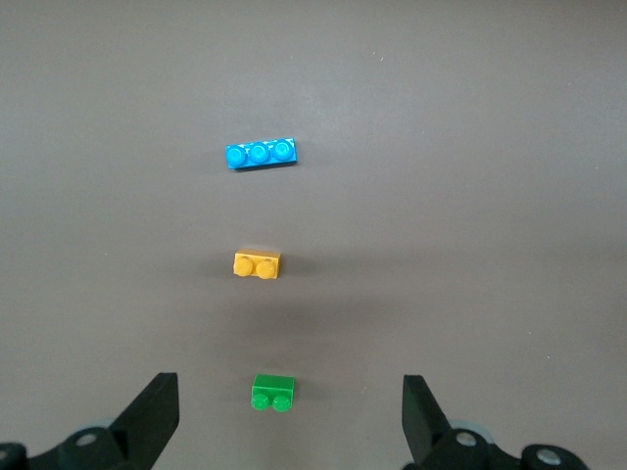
Need the yellow block at 258,263's length. A rough figure will do.
62 millimetres
is the yellow block at 258,263 over 70 millimetres wide
no
What depth does the camera see the yellow block at 258,263 at? A rough figure will do.
541 millimetres
